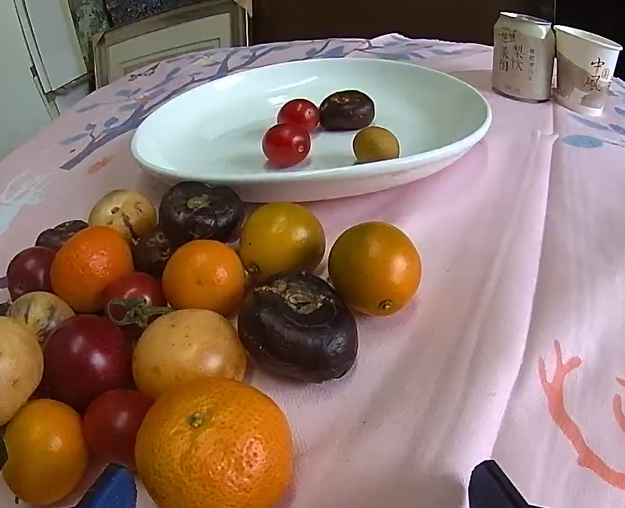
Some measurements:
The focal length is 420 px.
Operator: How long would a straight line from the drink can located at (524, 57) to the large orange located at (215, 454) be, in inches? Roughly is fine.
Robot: 17 in.
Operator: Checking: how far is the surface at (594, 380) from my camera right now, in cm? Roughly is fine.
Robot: 13 cm.
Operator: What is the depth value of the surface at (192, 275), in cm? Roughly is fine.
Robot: 17 cm.
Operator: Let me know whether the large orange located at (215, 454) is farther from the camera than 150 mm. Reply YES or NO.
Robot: NO.
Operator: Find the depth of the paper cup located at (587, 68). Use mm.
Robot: 313 mm.
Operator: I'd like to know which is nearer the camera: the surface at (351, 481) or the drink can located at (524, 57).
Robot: The surface at (351, 481).
